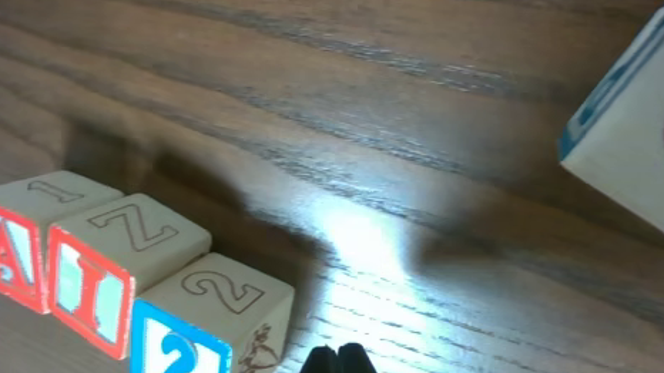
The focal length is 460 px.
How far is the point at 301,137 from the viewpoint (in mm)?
115

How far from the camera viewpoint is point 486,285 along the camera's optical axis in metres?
0.10

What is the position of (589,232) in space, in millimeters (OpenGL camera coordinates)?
(52, -9, -93)

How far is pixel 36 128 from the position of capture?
15.5cm

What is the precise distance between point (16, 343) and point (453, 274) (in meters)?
0.20

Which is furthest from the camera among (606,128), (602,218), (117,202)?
(117,202)

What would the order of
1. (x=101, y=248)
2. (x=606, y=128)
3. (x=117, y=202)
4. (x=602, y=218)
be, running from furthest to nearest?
(x=117, y=202) → (x=101, y=248) → (x=602, y=218) → (x=606, y=128)

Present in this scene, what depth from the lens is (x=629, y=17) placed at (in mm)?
82

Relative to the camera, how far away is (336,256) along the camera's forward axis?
4.69 inches

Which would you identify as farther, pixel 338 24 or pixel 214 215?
pixel 214 215

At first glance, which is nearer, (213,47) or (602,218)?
(602,218)

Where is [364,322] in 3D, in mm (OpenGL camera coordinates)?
(8, -36, -121)

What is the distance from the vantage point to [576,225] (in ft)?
0.31

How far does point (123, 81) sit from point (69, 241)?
0.158ft

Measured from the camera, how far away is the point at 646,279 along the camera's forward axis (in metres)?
0.09

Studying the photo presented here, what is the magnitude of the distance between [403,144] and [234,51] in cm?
4.9

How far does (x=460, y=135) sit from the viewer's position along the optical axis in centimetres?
9.9

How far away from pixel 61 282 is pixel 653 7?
14.4 cm

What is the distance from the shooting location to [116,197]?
0.467ft

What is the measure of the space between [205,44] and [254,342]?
7.6 centimetres

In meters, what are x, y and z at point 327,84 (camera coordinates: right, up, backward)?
(-0.001, 0.024, -0.109)

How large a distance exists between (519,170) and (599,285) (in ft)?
0.10

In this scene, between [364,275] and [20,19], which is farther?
[20,19]
